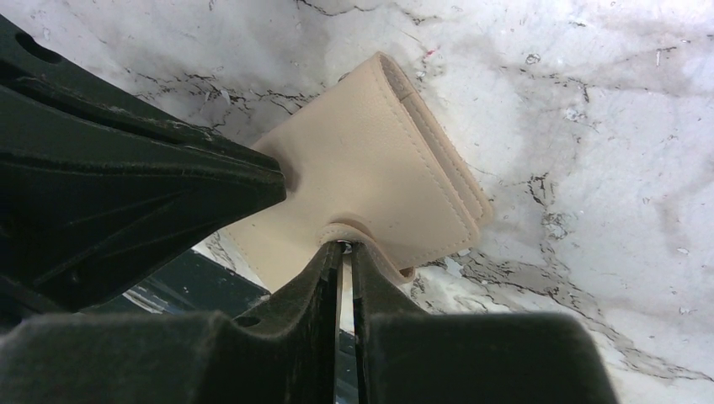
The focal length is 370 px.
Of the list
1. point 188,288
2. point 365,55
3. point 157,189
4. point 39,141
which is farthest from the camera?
point 188,288

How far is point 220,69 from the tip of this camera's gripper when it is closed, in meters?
0.091

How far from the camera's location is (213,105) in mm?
159

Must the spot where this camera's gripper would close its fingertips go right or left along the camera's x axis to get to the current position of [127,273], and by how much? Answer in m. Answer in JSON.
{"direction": "left", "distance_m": 0.071}

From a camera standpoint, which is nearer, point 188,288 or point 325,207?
point 325,207

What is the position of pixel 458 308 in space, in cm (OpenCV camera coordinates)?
(4.7, 5.0, 17.4)

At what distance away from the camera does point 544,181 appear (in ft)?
0.437

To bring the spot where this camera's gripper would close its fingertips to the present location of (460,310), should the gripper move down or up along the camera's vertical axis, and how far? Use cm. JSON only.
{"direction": "down", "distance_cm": 3.2}

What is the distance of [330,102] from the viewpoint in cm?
12.8

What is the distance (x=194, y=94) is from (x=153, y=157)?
0.073 m

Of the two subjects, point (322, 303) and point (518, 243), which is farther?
point (518, 243)

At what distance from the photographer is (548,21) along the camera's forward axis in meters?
0.110

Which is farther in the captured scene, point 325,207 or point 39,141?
point 325,207

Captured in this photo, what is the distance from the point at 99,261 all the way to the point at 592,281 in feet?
0.586

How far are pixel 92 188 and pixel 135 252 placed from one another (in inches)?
1.31

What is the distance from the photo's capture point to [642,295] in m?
0.143

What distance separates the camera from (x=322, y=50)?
0.440ft

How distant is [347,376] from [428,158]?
0.164 meters

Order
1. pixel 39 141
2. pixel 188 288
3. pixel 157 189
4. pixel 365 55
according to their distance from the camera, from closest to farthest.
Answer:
pixel 39 141 < pixel 157 189 < pixel 365 55 < pixel 188 288

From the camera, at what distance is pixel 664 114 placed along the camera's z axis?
113 mm

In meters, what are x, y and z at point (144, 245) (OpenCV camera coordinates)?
(-0.071, 0.013, 0.119)

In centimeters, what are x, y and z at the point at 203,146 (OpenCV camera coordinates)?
(-5.0, -1.9, 11.7)

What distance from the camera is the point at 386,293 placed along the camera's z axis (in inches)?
3.56

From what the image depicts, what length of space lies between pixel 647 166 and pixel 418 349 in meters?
0.130

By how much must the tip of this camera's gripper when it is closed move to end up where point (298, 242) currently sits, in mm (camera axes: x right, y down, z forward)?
(-21, -2, 12)

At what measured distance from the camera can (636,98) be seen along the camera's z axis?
0.370ft

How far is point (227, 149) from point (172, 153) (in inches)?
0.89
